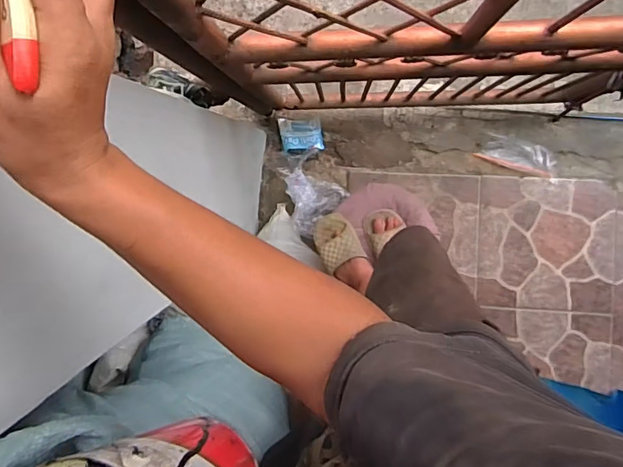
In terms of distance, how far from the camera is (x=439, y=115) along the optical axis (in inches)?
57.54

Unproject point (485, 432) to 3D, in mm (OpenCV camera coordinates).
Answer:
(79, 90, 226)

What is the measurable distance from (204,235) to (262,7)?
5.159ft

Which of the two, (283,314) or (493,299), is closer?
(283,314)

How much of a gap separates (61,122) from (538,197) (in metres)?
1.482

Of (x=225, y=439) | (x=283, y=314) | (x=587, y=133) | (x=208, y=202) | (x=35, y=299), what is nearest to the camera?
(x=283, y=314)

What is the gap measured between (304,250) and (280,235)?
0.086 meters

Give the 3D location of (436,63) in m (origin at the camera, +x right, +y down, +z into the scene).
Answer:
(0.242, -0.330, 0.887)

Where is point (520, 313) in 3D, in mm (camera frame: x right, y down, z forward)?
(646, 241, 1497)

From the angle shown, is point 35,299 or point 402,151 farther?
point 402,151

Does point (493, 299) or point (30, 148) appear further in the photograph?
point (493, 299)

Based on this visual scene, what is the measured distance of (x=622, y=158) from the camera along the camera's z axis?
146.2cm

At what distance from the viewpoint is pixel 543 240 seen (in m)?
1.456

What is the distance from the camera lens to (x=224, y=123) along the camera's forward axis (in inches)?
39.33

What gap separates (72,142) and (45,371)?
12.81 inches

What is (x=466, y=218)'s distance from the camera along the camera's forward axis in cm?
145.5

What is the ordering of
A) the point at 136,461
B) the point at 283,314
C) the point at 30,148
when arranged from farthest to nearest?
the point at 283,314 > the point at 136,461 > the point at 30,148

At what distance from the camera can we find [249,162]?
131.4 cm

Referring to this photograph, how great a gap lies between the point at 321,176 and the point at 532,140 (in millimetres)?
667

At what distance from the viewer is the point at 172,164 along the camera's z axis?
2.516ft

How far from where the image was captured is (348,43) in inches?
28.38

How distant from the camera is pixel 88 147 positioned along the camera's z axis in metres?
0.239

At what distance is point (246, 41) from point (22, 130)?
57.2 centimetres
